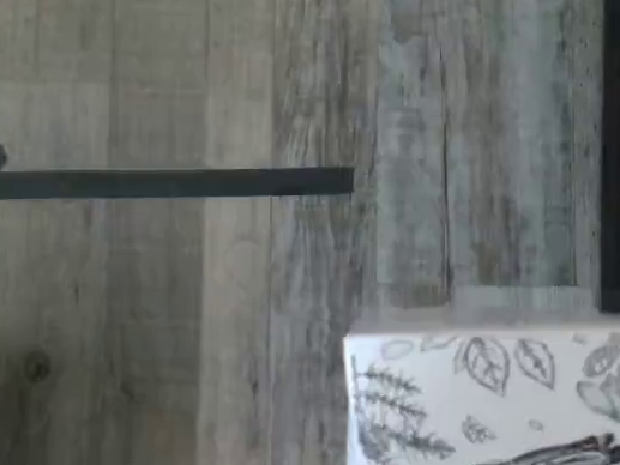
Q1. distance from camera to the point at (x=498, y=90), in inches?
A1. 19 inches.

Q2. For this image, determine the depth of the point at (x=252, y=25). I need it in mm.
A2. 504 millimeters.

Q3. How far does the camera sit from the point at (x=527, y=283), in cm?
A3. 48 centimeters.

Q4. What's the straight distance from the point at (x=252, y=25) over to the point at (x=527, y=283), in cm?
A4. 26 centimeters.

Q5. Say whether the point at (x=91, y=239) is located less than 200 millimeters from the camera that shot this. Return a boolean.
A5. False

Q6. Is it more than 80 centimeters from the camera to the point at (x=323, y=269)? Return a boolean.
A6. False

